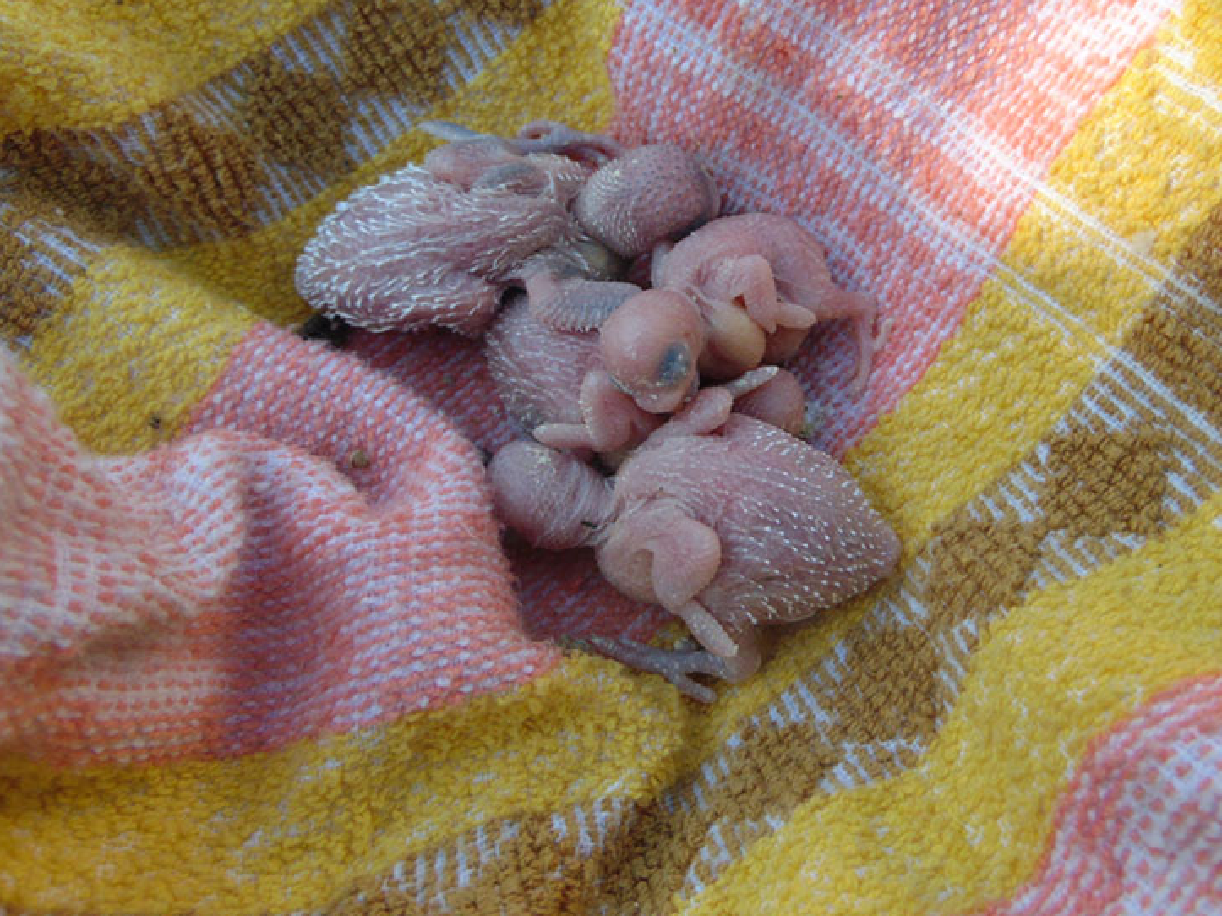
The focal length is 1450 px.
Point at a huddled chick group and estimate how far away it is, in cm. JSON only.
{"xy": [629, 370], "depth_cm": 16.6}
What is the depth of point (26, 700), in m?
0.129
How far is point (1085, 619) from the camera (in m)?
0.141
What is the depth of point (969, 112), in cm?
16.7
